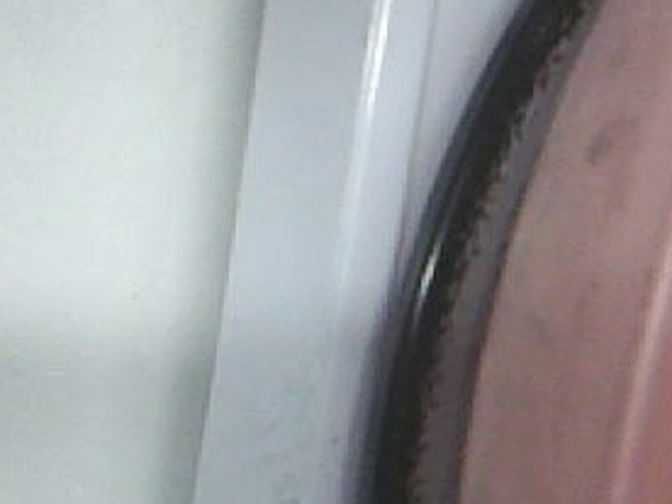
How far is the surface at (439,176) from me, looking through this camera?
~14.3 centimeters
Could you estimate how far the surface at (266,57) is from the camera?
~16.0 centimeters
the depth at the surface at (308,59)?
~15.0 centimeters
Give the 3D distance separating the surface at (468,135) and the surface at (105,210).
~5.5 centimeters
